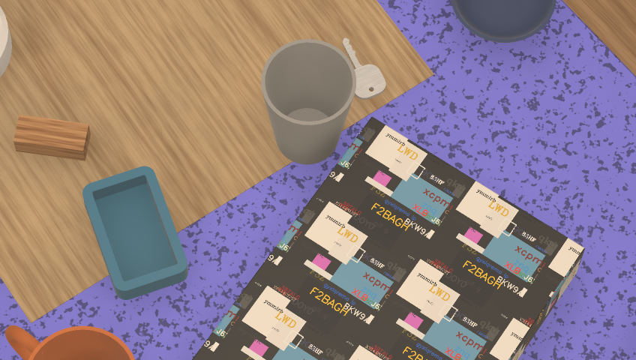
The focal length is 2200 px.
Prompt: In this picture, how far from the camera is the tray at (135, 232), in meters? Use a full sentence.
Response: Along the camera's viewing axis, the tray at (135, 232) is 1.73 metres out.

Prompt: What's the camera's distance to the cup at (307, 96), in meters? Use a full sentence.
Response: Seen from the camera, the cup at (307, 96) lies at a depth of 1.76 metres.

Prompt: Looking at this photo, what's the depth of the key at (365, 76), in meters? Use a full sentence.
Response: The key at (365, 76) has a depth from the camera of 1.79 metres.

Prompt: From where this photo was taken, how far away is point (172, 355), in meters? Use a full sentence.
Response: Seen from the camera, point (172, 355) lies at a depth of 1.70 metres.

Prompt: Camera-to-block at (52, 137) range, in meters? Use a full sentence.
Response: From where the picture was taken, the block at (52, 137) is about 1.75 metres away.

